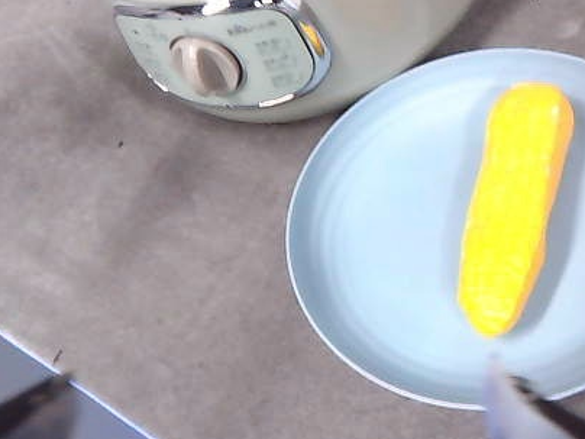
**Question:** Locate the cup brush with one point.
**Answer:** cup brush not found

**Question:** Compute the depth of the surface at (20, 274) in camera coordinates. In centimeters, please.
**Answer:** 44.3 centimeters

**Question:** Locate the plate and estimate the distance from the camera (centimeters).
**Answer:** (375, 236), 36.4 centimeters

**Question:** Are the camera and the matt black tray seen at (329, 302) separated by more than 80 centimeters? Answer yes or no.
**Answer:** no matt black tray visible

